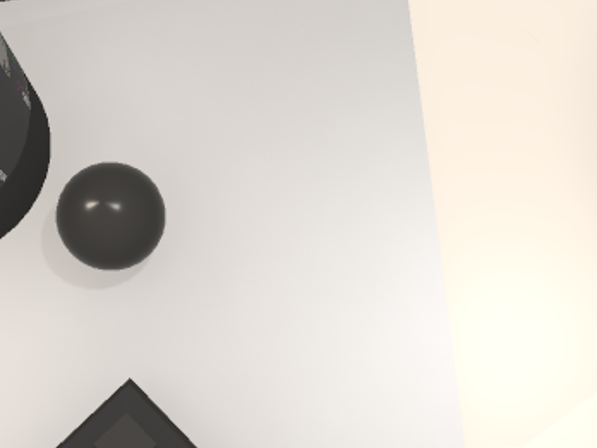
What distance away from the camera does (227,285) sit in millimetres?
584

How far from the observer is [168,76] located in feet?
1.990

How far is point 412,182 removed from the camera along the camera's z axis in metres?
0.592

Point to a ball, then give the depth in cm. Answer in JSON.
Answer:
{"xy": [110, 217], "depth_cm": 55.2}

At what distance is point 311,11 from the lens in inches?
24.07
